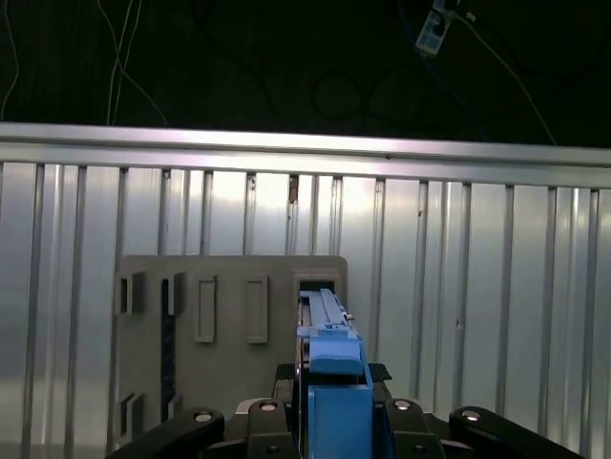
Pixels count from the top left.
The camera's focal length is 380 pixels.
Point x=518, y=213 — depth? 0.35 m
In this picture, how far from the camera is point x=599, y=188? 0.35 m
Distance from camera to point x=424, y=123 minus distance to point x=410, y=156: what is it? 0.83 m
distance from camera to point x=144, y=82? 1.20 m
What's the distance to point x=59, y=268 from the camera position? 0.35 m
